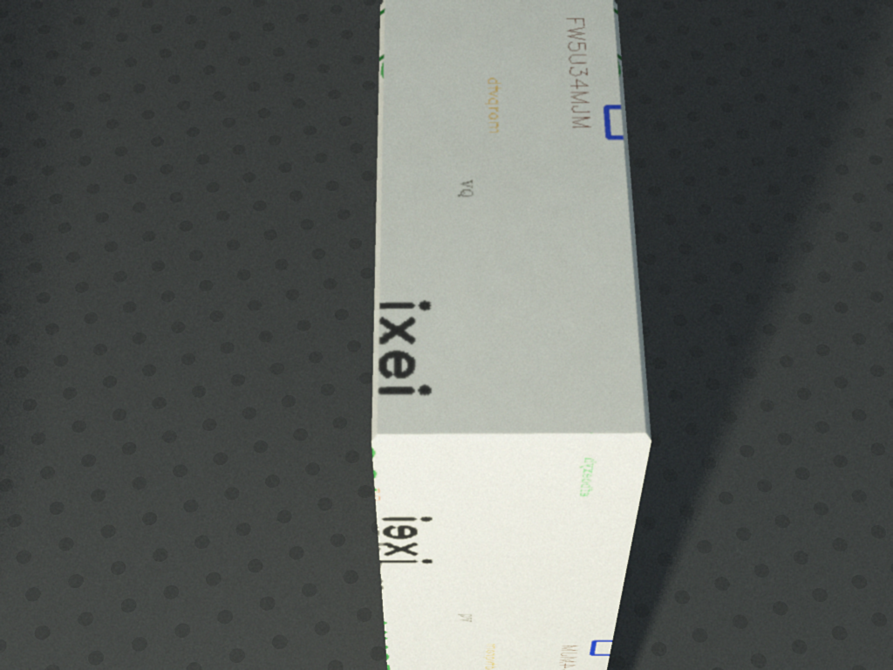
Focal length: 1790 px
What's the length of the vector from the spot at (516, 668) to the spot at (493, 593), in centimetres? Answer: 3.3 centimeters
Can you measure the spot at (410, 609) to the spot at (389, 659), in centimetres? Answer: 2.3 centimeters
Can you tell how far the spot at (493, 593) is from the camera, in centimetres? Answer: 30.6 centimeters
